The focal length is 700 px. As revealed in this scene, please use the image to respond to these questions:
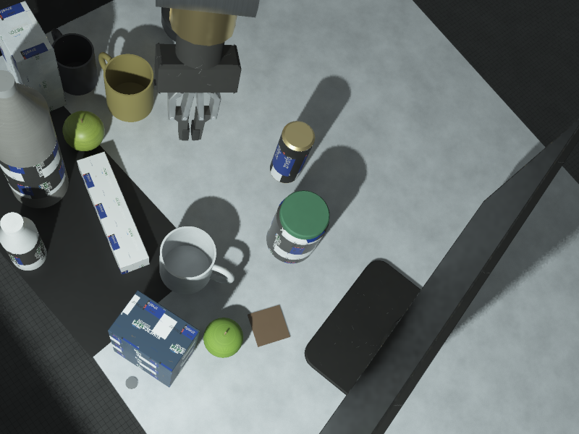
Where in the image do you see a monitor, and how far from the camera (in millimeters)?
(428, 312), 863 millimeters

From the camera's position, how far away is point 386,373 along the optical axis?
2.686 feet

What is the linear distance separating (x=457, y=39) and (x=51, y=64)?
1.620 meters

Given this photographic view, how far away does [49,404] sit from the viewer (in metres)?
1.725

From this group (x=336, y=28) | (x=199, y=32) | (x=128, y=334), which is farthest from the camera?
(x=336, y=28)

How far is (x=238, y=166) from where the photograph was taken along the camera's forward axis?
120.8 cm

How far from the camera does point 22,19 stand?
1.045 metres

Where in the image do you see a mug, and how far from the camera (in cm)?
(74,56), 120.4 cm

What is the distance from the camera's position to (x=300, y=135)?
1.098m

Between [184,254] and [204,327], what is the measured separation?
12.3 centimetres

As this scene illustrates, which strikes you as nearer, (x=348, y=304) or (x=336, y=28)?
(x=348, y=304)

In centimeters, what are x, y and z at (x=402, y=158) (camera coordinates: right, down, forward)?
(20.5, -10.7, 127.2)

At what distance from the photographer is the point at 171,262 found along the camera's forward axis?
112.3 cm

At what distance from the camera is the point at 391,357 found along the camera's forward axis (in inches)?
34.20

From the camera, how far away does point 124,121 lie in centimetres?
119.9

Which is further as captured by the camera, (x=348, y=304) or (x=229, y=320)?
(x=348, y=304)

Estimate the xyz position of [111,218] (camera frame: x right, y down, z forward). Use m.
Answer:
(-0.277, 0.003, 1.096)

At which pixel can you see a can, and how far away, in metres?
(292, 151), 1.097 metres

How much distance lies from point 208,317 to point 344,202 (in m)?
0.312

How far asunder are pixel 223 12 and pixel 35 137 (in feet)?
1.248
